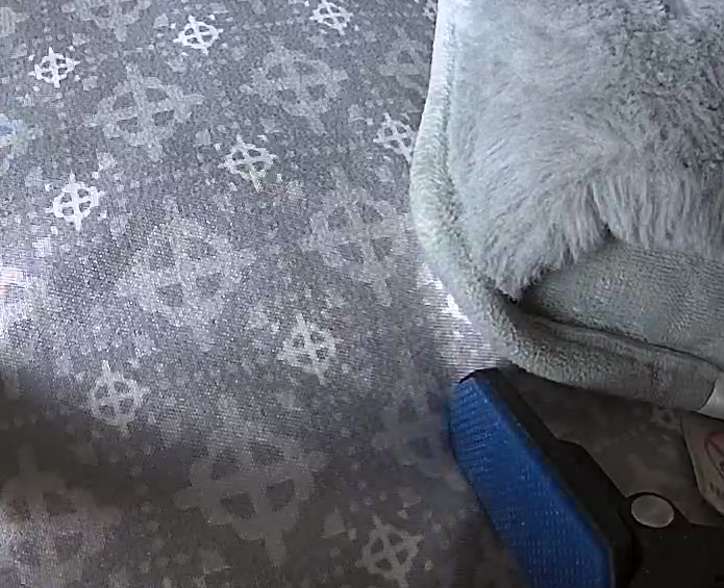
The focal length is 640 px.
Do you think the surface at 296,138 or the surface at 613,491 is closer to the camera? surface at 613,491
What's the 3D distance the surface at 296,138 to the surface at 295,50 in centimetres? 3.0
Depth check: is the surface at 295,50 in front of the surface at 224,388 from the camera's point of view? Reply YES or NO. NO.
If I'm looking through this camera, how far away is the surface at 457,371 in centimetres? 13.9
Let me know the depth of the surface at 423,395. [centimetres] 13.5
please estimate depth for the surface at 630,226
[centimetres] 10.6
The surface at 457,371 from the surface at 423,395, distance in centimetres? 1.0
